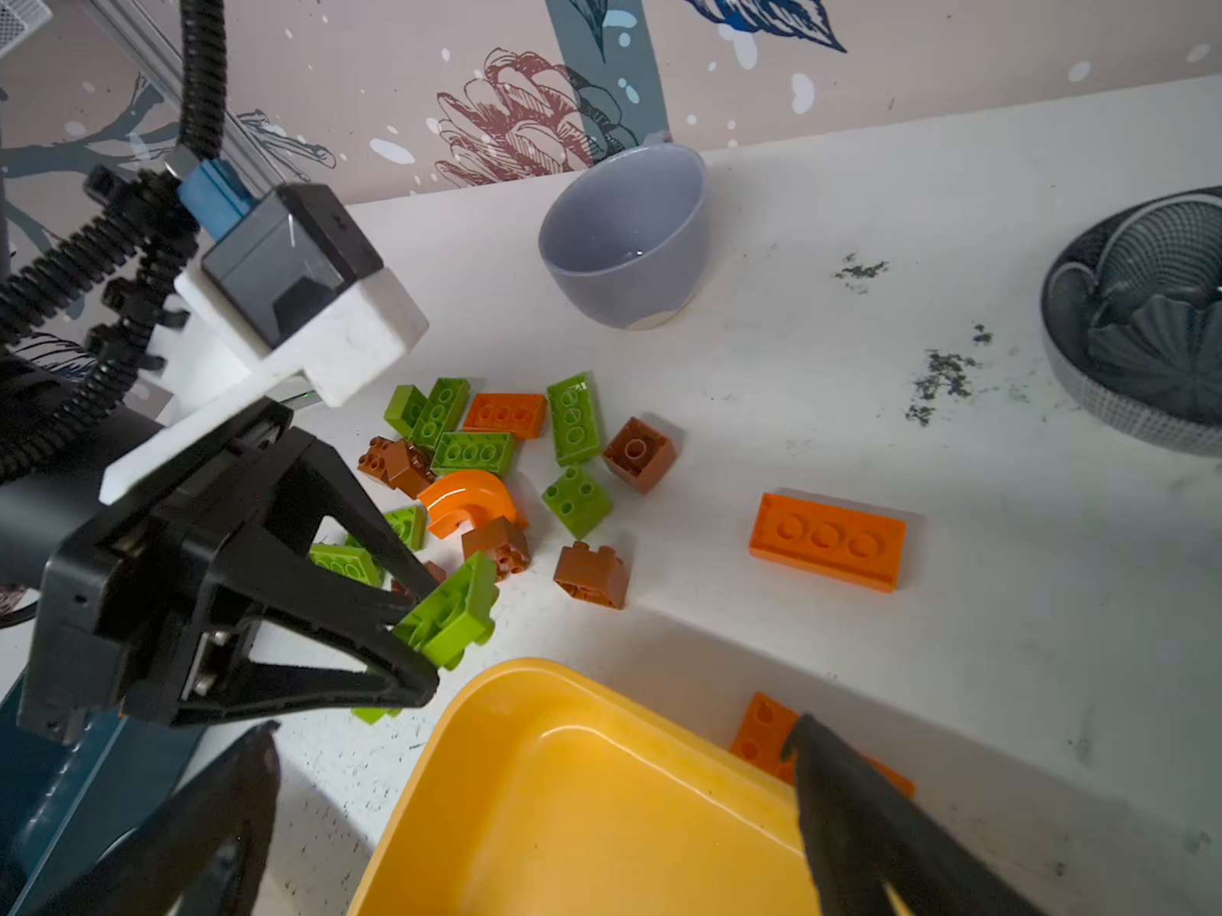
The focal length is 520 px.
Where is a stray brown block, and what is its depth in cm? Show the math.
Position in the image: (588, 572)
Opposite edges: (557, 564), (627, 581)
Size in pixels = √((627 - 557)² + (581 - 564)²) = 72 px
Real size ≈ 4.0 cm
Depth = focal length · real size / size in pixels = 520 · 4.0 / 72 = 28.9 cm
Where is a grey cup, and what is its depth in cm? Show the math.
Position in the image: (624, 232)
Opposite edges: (620, 153), (628, 329)
Size in pixels = √((628 - 620)² + (329 - 153)²) = 176 px
Real size ≈ 12.3 cm
Depth = focal length · real size / size in pixels = 520 · 12.3 / 176 = 36.3 cm
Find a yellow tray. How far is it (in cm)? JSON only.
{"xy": [573, 813], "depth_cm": 25.0}
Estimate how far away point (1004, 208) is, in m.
0.313
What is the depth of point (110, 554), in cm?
12.4
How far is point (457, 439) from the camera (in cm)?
41.0
